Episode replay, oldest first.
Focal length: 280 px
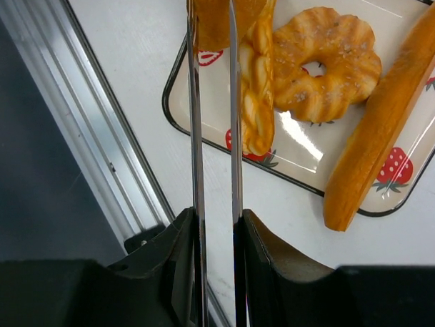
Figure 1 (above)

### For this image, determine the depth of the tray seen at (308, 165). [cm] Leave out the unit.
38.5

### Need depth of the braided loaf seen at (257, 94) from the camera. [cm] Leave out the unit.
32.4

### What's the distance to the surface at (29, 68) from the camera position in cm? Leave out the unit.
40.5

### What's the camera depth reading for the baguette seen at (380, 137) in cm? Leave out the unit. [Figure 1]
31.1

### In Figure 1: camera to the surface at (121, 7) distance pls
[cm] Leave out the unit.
38.3

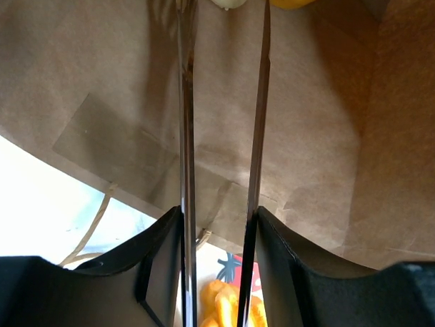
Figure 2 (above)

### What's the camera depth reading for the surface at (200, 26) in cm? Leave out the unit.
22.7

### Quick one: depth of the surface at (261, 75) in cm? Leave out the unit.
24.8

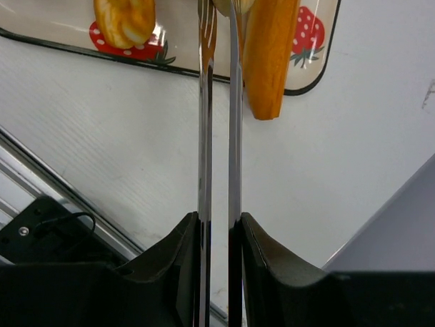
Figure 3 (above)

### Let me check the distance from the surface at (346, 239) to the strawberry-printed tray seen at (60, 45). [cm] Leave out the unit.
44.6

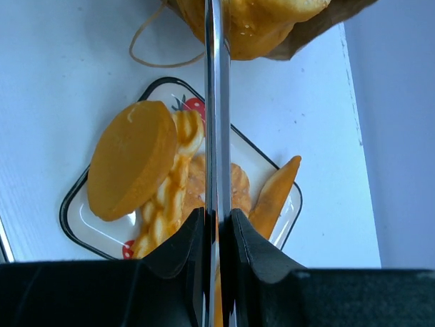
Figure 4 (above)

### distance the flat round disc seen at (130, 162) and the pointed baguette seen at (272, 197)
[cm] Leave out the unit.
24.6

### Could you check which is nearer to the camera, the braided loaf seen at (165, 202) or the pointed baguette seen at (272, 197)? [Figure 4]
braided loaf

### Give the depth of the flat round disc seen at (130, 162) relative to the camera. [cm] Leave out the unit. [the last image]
31.5

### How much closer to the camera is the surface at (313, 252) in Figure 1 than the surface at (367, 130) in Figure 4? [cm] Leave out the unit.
27.6

